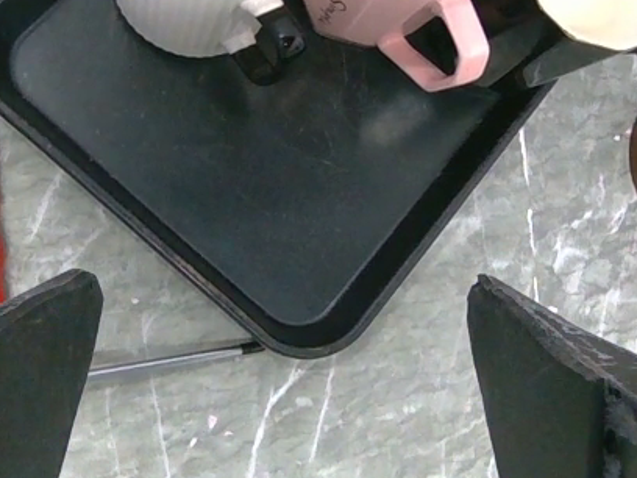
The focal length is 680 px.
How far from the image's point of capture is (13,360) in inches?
4.19

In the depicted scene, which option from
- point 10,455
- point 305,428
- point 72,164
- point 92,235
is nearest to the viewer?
point 10,455

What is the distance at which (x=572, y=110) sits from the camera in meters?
0.420

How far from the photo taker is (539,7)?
0.285m

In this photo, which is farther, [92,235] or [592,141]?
[592,141]

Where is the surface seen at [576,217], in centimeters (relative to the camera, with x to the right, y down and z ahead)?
(15.8, -1.3, 41.4)

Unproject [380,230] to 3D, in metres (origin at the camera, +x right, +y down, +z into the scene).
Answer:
(0.034, -0.005, 0.375)

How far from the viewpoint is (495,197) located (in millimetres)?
399

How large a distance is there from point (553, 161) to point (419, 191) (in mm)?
94

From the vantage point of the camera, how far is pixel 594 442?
0.086 meters

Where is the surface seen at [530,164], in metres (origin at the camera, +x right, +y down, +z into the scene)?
(0.128, -0.045, 0.408)

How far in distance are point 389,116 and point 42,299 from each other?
0.289 meters

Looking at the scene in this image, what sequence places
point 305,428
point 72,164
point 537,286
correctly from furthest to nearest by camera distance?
point 537,286
point 305,428
point 72,164

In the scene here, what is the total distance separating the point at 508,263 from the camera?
398 millimetres

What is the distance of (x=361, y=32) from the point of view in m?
0.330

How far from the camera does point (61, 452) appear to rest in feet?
0.424

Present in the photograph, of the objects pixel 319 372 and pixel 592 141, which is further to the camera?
pixel 592 141

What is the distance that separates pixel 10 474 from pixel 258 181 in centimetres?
26.0

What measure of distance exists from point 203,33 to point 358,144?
0.356ft

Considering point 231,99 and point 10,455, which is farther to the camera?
point 231,99

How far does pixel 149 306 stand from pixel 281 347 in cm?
7.0

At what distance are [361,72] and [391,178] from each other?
0.206ft

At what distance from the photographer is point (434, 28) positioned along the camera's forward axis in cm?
32.0
